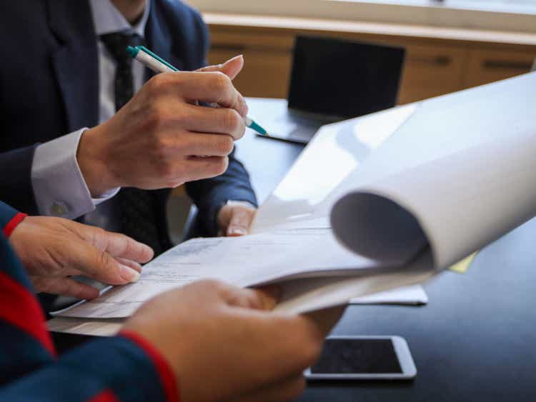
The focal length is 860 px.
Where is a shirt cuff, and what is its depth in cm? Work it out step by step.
Position in the image: (62, 179)
Endpoints: (51, 141), (73, 218)
Size in pixels = sqrt((73 - 51)^2 + (218 - 141)^2) = 80 px
Actual size ≈ 7.6 cm
Distance = focal length * actual size / size in pixels = 860 * 7.6 / 80 = 81.7 cm
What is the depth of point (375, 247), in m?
0.57
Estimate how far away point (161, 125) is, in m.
0.72
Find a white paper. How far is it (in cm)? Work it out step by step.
Position in the image: (229, 268)
Endpoints: (55, 313), (375, 262)
Size in pixels = sqrt((375 - 55)^2 + (313 - 262)^2) = 324 px
Actual size ≈ 24.9 cm
Distance = focal length * actual size / size in pixels = 860 * 24.9 / 324 = 66.1 cm
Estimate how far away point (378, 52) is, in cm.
131.9
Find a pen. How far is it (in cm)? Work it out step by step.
Position in the image: (168, 68)
Endpoints: (129, 46), (268, 135)
Size in pixels = sqrt((268 - 129)^2 + (135 - 46)^2) = 165 px
Actual size ≈ 14.6 cm
Distance = focal length * actual size / size in pixels = 860 * 14.6 / 165 = 76.1 cm
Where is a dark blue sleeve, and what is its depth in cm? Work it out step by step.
Position in the image: (224, 182)
Endpoints: (196, 13), (216, 233)
Size in pixels = sqrt((216 - 196)^2 + (233 - 13)^2) = 221 px
Actual size ≈ 25.4 cm
Distance = focal length * actual size / size in pixels = 860 * 25.4 / 221 = 98.8 cm
